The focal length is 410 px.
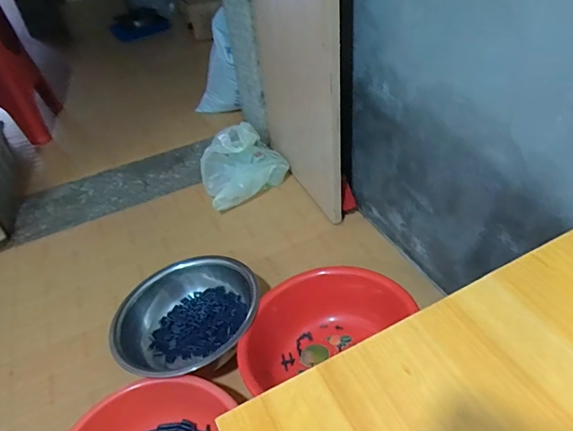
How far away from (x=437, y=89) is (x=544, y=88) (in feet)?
0.683

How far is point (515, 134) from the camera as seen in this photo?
681 millimetres

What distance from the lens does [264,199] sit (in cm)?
134.6

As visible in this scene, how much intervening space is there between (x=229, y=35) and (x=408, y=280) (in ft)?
3.501

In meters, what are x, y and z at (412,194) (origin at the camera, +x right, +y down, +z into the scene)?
(0.307, -0.051, 1.011)

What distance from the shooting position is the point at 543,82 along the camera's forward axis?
2.024ft

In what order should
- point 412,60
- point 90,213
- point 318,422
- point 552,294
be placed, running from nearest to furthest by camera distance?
1. point 318,422
2. point 552,294
3. point 412,60
4. point 90,213

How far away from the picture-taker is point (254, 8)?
124.2 cm

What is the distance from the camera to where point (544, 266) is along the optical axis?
17.26 inches

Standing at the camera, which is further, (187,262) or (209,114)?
(209,114)

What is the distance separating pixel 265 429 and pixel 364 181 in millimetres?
943

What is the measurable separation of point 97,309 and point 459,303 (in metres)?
0.916

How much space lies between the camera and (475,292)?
0.417 m

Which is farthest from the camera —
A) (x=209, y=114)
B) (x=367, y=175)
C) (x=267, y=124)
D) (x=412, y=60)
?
(x=209, y=114)

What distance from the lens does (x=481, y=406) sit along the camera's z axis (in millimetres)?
335

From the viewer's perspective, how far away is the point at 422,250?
1.044 m

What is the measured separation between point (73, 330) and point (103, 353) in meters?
0.101

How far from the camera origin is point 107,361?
0.964 meters

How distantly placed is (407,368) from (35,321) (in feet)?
3.269

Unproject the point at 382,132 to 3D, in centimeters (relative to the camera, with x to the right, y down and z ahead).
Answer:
(23.7, -20.5, 102.4)

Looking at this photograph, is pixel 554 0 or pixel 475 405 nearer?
pixel 475 405

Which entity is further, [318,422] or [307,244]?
[307,244]

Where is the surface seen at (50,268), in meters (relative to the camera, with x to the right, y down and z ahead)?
(-0.656, 0.148, 1.154)
